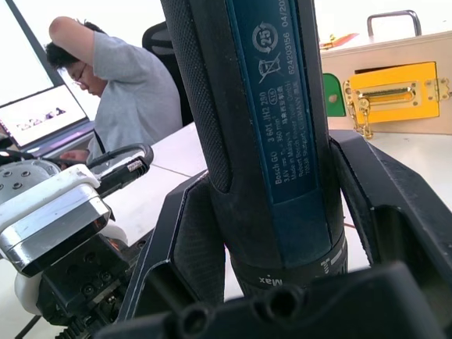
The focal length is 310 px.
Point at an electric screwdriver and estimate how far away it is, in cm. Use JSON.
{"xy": [242, 20], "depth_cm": 6.0}
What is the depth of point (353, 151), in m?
0.071
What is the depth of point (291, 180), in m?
0.072
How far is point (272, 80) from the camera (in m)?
0.064
